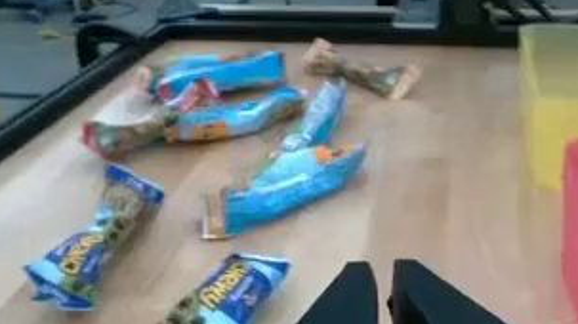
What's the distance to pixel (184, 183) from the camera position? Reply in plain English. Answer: It's roughly 46.7 centimetres from the lens.
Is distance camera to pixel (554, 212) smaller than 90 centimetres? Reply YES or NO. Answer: YES.
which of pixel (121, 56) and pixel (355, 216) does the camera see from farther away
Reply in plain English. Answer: Pixel (121, 56), I'd say.
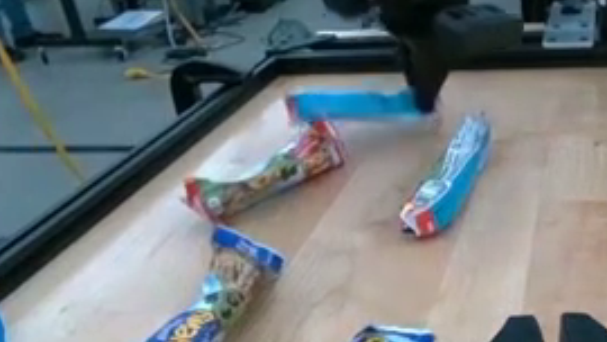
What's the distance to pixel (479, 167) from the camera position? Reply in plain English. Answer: It's roughly 49.7 centimetres from the lens.
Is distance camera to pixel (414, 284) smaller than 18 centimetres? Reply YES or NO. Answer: NO.
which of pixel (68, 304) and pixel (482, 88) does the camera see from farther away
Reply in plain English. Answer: Pixel (482, 88), I'd say.
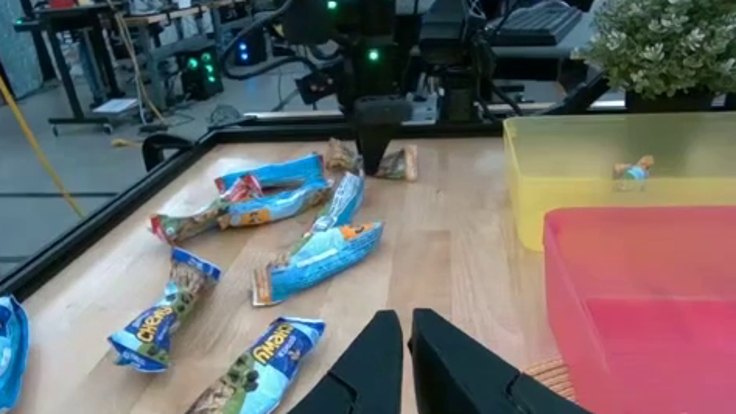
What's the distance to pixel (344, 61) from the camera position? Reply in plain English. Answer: It's roughly 54.8 centimetres from the lens.
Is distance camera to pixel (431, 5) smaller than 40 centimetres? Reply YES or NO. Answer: NO.
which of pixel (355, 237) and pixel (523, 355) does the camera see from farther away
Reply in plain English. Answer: Pixel (355, 237), I'd say.
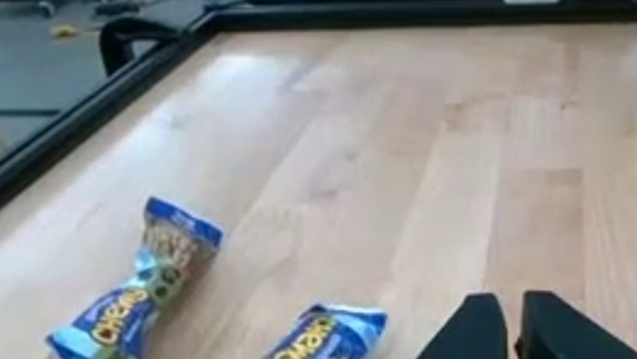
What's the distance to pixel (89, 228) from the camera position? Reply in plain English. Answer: It's roughly 49.2 centimetres from the lens.
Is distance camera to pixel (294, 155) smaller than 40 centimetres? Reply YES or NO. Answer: NO.
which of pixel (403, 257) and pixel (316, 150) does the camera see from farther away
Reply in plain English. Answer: Pixel (316, 150), I'd say.
